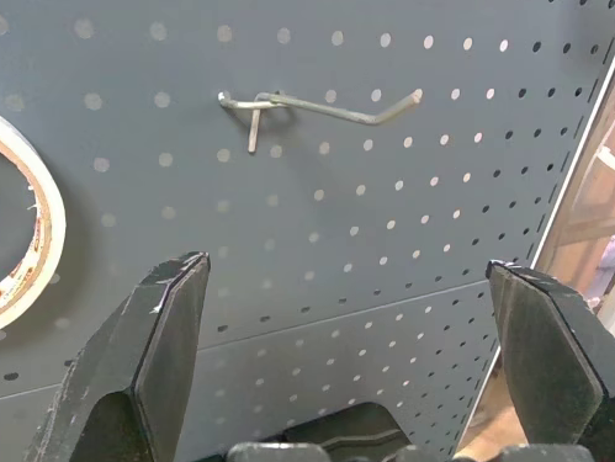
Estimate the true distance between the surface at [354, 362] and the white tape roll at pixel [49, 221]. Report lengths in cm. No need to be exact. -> 21 cm
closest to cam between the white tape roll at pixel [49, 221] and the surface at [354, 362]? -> The white tape roll at pixel [49, 221]
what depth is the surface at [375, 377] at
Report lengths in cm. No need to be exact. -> 34 cm
